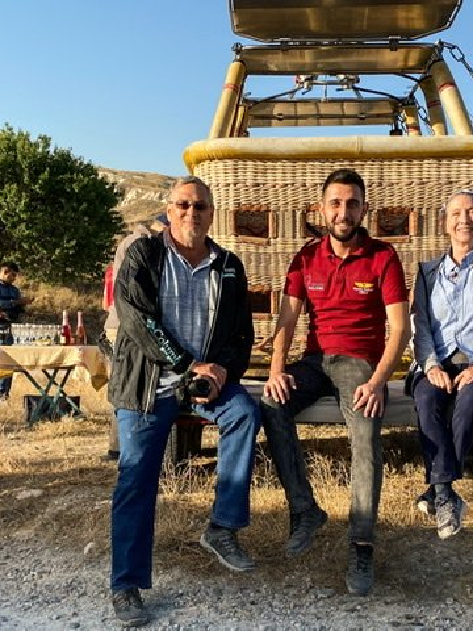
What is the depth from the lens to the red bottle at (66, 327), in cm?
771.3
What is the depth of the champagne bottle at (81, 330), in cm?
828.5
